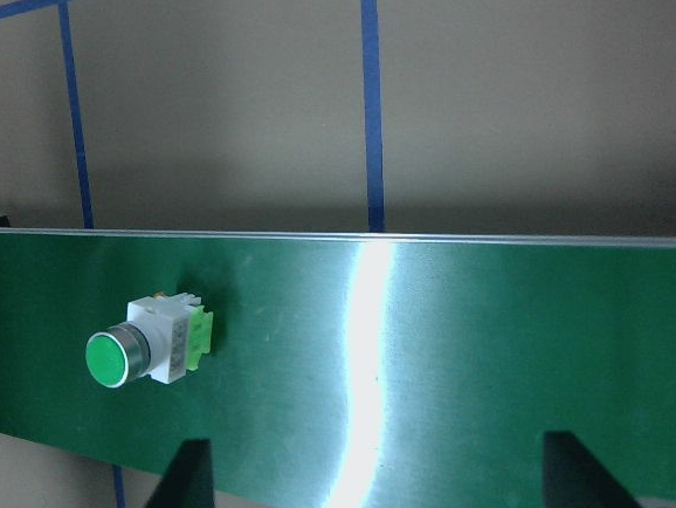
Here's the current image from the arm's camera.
The button at pixel column 150, row 349 lies at roughly 27.2 centimeters from the camera.
Point column 226, row 450 lies at roughly 31.5 centimeters from the camera.
Point column 429, row 67 lies at roughly 29.7 centimeters from the camera.
Point column 195, row 173 lies at roughly 37.2 centimeters from the camera.
